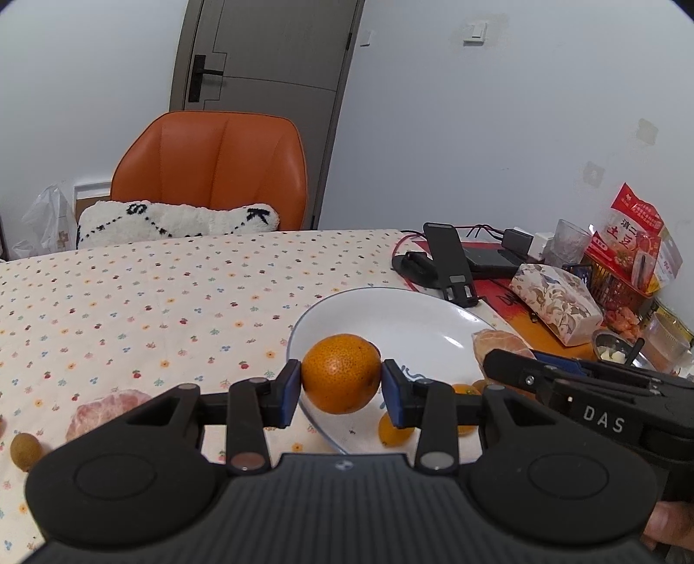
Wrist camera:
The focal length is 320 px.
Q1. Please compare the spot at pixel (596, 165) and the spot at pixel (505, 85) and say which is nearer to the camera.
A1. the spot at pixel (596, 165)

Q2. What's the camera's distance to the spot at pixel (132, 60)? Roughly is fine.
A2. 944mm

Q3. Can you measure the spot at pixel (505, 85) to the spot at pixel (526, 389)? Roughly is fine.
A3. 1019mm

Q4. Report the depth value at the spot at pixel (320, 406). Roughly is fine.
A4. 146mm

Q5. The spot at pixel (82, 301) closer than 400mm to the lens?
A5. yes

